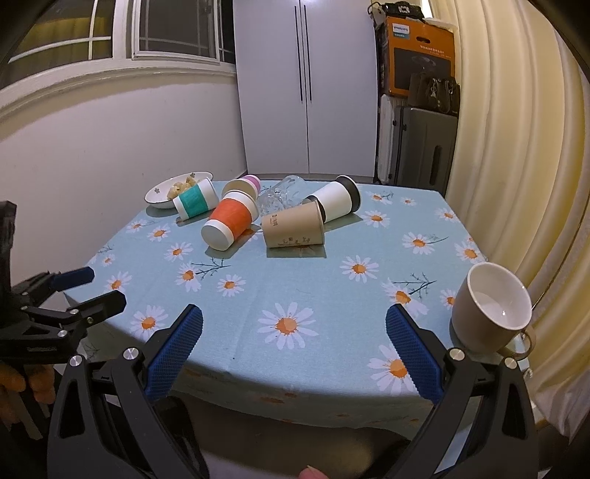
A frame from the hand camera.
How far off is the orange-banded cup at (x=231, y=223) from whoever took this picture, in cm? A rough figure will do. Maybe 35 cm.
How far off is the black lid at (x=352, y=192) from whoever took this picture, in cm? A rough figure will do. Roughly 39 cm from the viewpoint.
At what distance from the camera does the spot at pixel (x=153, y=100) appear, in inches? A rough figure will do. It's 28 in away.
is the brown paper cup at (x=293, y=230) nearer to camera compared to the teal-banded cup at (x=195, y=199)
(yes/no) Yes
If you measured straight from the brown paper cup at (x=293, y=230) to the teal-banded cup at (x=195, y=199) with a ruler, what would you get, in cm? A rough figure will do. roughly 24 cm
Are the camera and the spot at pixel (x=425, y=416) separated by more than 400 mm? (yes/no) No
